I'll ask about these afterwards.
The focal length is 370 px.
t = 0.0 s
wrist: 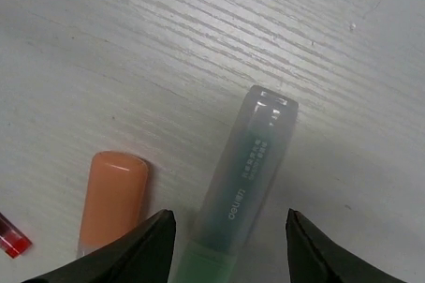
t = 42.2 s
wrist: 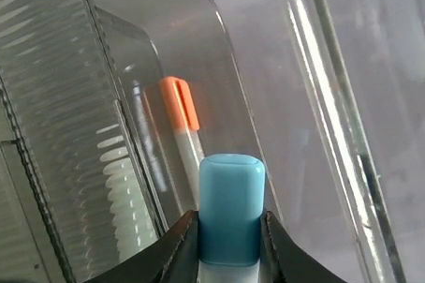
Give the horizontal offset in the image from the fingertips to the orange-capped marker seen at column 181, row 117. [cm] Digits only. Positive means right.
-4.5
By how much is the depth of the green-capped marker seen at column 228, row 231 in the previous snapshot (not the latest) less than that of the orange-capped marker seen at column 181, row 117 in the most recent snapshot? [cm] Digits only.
12.7
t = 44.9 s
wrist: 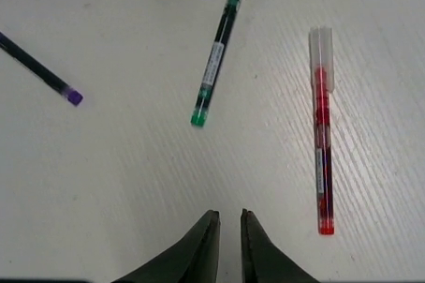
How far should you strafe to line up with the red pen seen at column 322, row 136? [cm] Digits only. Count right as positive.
5.7
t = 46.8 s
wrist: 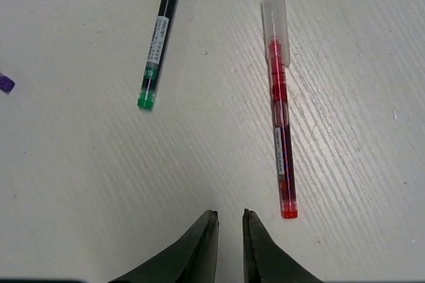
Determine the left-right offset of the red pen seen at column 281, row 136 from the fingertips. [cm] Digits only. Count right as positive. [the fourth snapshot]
2.8
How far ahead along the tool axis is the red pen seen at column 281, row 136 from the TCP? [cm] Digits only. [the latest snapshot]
8.8
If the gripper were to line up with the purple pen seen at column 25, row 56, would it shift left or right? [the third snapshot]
left
